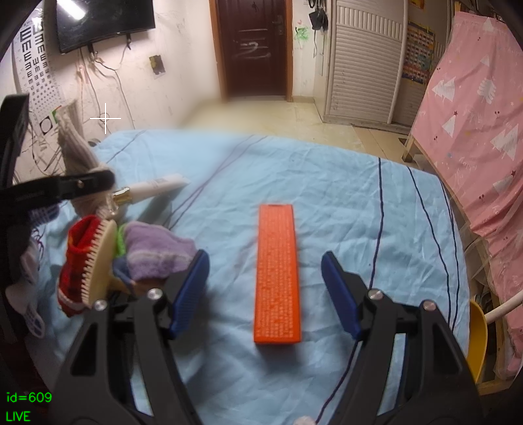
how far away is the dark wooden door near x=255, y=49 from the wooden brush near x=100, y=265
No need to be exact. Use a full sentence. The straight-line distance between the wooden brush near x=100, y=265 and the dark wooden door near x=255, y=49 is 2.53 meters.
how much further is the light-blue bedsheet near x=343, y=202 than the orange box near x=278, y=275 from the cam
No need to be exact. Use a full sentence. The additional distance from the camera to the light-blue bedsheet near x=343, y=202, beyond the orange box near x=278, y=275, is 0.06 meters.
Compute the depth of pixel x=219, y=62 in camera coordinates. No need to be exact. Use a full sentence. The scene depth at pixel x=219, y=62 is 1.89 meters.
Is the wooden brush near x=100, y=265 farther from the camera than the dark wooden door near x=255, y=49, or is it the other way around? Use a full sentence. Looking at the wooden brush near x=100, y=265 and the dark wooden door near x=255, y=49, the one further back is the dark wooden door.
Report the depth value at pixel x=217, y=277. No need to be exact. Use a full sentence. In this image, the depth of pixel x=217, y=277 is roughly 0.13 meters.
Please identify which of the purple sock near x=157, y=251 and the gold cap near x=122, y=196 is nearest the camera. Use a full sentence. In the comparison between the purple sock near x=157, y=251 and the gold cap near x=122, y=196, the closer to the camera is the purple sock.
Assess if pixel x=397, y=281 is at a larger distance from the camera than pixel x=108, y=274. yep
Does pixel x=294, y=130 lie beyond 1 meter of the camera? yep
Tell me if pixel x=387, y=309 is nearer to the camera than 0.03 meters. nope
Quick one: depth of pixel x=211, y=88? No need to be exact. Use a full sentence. Relative to the camera, pixel x=211, y=88 sits at a depth of 2.18 meters.
